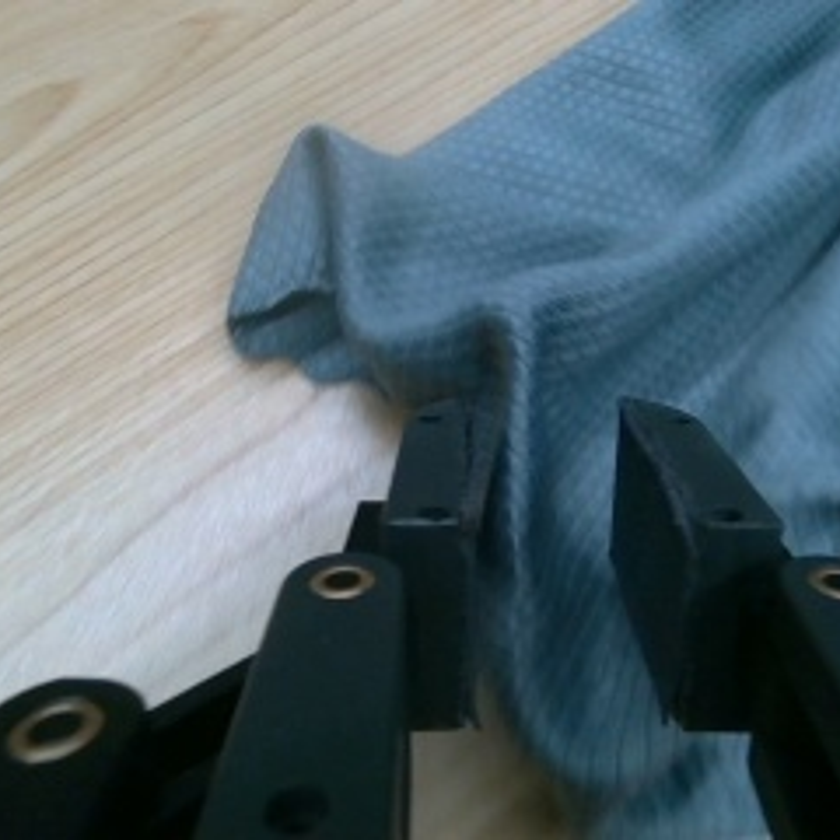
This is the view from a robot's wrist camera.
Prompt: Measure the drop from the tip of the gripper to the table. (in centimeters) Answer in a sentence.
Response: The fingertips are 1.6 cm off the table.

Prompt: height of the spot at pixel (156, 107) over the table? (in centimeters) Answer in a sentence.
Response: Measured up from the table, the spot at pixel (156, 107) is at 0.0 cm.

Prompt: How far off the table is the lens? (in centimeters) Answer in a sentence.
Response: The camera is 12.1 cm above the table.

